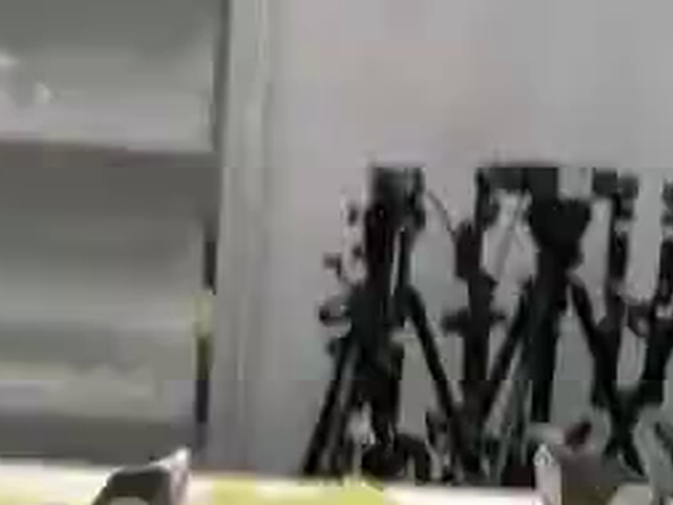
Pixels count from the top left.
Checking: how far is point (x=453, y=368) from my camera right now (m)?
Answer: ~1.38 metres
What's the distance to point (x=251, y=413) from the camera position (m)?
Answer: ~1.72 metres
If I drew a straight line from point (x=408, y=131) to point (x=453, y=368), how long would it be (m)?
Answer: ~0.54 metres
Of point (x=650, y=437) and point (x=272, y=463), which lies nearer to the camera?
Answer: point (x=650, y=437)
Give me the depth of point (x=113, y=259). [m]
Answer: ~1.53 metres
